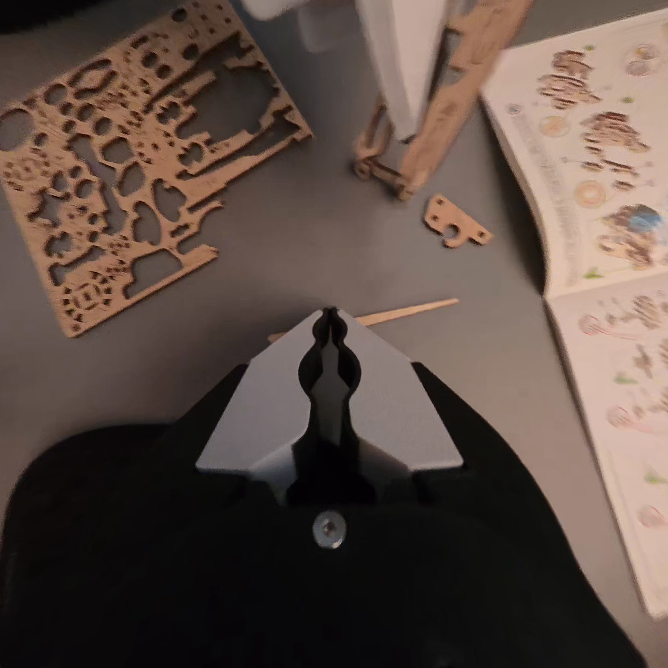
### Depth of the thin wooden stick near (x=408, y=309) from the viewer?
roughly 153 mm

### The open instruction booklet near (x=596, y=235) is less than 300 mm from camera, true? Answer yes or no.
yes

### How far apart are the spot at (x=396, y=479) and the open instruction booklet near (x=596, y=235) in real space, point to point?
roughly 161 mm

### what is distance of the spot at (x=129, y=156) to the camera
roughly 177 mm

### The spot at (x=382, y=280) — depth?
roughly 157 mm

